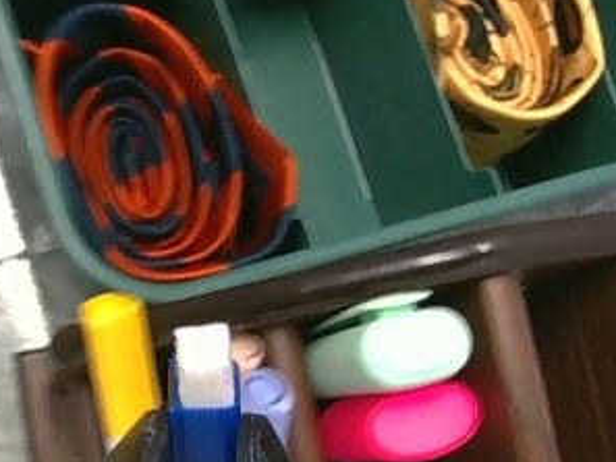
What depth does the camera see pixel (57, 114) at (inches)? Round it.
9 in.
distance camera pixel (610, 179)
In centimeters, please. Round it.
25 cm.
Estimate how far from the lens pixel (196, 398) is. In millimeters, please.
128 mm.
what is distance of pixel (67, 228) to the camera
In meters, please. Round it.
0.19 m.
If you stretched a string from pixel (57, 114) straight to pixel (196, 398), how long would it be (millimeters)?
125 mm.
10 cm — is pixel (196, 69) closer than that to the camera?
No.
